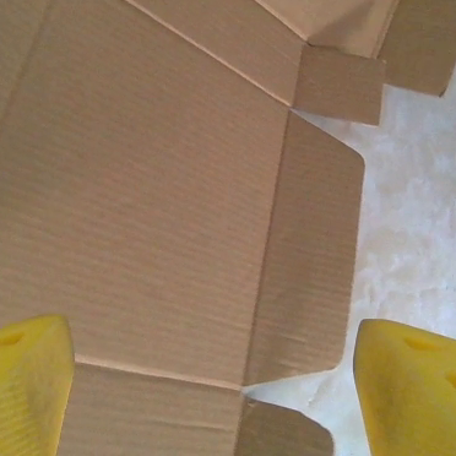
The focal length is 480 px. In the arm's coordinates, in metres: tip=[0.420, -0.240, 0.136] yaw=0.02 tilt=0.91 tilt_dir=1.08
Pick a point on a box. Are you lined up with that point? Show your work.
Box: at (72, 137)
Spot straight below the gripper: (53, 327)
Offset right in the image ≈ 0.000 m
Offset up in the image ≈ 0.079 m
Image right, in the arm's axes = (cos(yaw), sin(yaw)) = (cos(0.02), sin(0.02)) = (1.000, 0.020)
Image up, in the arm's axes = (-sin(yaw), cos(yaw)) = (-0.020, 1.000)
Move = offset right · image right + offset up · image up = 0.000 · (1.000, 0.020) + 0.079 · (-0.020, 1.000) = (-0.002, 0.079) m
New position = tip + move = (0.420, -0.240) + (-0.002, 0.079) = (0.418, -0.161) m
Length of the move = √((-0.002)² + 0.079²) = 0.079 m
Lined up (within 0.02 m)? 0.079 ≥ 0.02, so no
